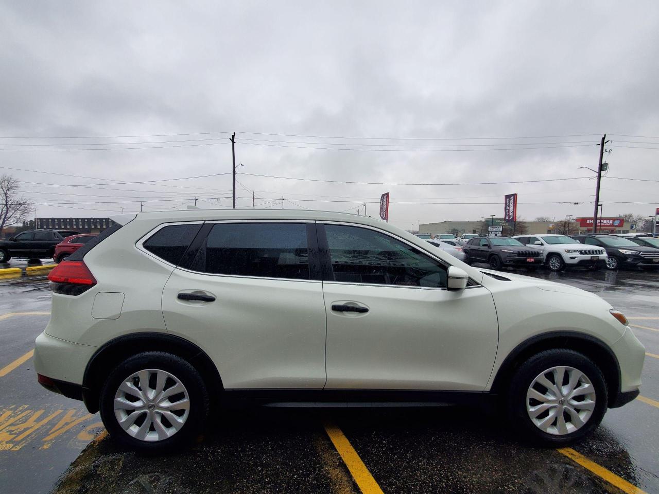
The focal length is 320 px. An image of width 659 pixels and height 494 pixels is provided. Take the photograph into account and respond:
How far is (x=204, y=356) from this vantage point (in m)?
2.25

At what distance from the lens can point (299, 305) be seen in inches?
88.7

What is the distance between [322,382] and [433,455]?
3.15 ft

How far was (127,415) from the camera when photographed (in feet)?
7.45

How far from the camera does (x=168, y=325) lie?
220 centimetres

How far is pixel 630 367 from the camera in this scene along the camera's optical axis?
7.88 ft

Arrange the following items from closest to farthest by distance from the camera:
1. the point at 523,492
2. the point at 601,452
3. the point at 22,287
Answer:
the point at 523,492
the point at 601,452
the point at 22,287

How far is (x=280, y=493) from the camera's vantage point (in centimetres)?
196

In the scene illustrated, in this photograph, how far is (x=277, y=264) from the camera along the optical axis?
2.41m

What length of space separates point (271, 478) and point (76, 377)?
1.53 m

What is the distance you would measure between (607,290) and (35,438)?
40.0 feet

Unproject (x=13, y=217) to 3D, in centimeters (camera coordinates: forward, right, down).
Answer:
(5569, -5545, -510)

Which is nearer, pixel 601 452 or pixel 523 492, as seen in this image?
pixel 523 492

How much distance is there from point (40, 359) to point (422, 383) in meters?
2.75

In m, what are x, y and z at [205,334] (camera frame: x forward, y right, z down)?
(2.22, -0.86, 0.61)

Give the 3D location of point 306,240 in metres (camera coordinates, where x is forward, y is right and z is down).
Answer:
(2.47, -0.18, -0.05)

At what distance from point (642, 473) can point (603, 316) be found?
103cm

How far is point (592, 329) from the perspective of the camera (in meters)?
2.37

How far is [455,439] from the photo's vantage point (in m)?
2.46

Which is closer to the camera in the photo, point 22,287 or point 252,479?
point 252,479

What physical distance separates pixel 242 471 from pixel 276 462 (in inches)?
9.1

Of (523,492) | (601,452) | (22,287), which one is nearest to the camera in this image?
(523,492)
